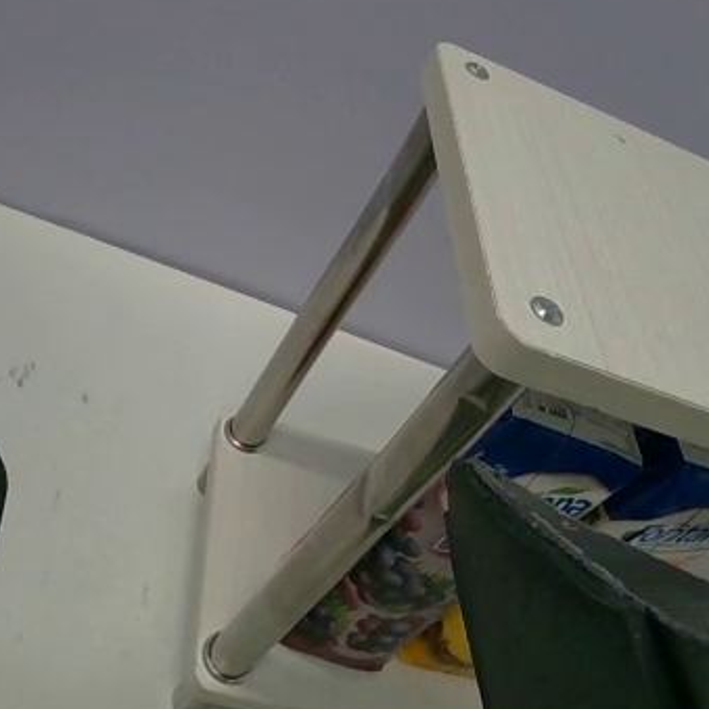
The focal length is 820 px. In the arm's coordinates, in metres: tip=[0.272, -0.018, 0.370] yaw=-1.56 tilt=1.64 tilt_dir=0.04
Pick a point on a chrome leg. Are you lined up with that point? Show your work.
Chrome leg: at (469, 400)
Spot straight below the gripper: below the picture
Error right in the picture ≈ 0.108 m
Error up in the picture ≈ 0.099 m
Picture right, in the arm's axes = (cos(yaw), sin(yaw)) = (cos(-1.56), sin(-1.56)) = (0.011, -1.000)
Picture up, in the arm's axes = (-sin(yaw), cos(yaw)) = (1.000, 0.011)
Move = error right × picture right + error up × picture up = 0.108 × (0.011, -1.000) + 0.099 × (1.000, 0.011) = (0.100, -0.107) m
Goal = tip + move = (0.272, -0.018) + (0.100, -0.107) = (0.372, -0.125) m
Length of the move = √(0.100² + (-0.107)²) = 0.146 m
Lined up (within 0.02 m)? 0.146 ≥ 0.02, so no
